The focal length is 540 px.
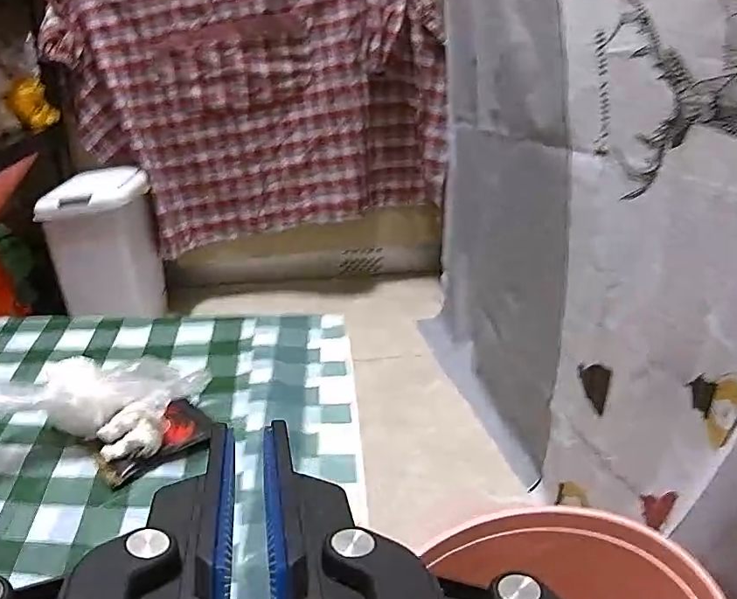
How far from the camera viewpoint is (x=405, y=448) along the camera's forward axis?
0.808 m

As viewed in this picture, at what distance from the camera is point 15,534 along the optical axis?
0.252 m

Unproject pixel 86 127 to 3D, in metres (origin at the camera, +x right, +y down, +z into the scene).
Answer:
(-0.584, -0.377, 0.987)

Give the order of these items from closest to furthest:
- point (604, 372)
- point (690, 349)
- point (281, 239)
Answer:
point (690, 349) → point (604, 372) → point (281, 239)

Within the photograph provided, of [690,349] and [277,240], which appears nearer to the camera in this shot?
[690,349]

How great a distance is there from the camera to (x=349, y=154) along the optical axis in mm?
1078

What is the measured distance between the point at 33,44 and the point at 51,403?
0.950 meters

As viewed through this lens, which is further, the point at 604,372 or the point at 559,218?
the point at 559,218

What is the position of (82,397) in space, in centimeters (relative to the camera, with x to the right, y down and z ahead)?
(-18.7, 6.6, 31.5)

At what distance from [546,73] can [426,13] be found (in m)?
0.512

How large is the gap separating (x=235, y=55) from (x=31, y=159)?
0.470m

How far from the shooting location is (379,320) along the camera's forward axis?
3.810ft

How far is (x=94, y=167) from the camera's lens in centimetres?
103.8

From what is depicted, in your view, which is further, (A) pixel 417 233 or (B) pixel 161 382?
(A) pixel 417 233

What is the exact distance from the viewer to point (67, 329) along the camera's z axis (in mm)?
480

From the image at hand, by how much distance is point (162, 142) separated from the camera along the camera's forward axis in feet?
3.338

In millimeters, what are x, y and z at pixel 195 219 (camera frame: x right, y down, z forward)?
(-362, -171, 1085)

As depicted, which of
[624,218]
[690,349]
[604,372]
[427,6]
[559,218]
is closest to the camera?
[690,349]

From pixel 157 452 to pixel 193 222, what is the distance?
2.743 feet

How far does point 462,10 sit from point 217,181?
0.610 metres

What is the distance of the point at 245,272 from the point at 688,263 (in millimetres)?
1035

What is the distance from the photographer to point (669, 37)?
34.8 cm

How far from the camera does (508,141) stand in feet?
2.383
